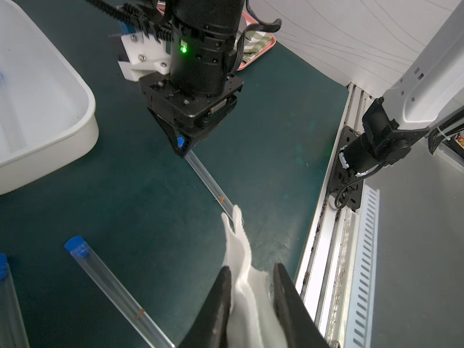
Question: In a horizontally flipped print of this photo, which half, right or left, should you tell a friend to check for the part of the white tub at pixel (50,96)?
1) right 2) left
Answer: 1) right

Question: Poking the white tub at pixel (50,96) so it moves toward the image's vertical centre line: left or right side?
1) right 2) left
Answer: 2) left

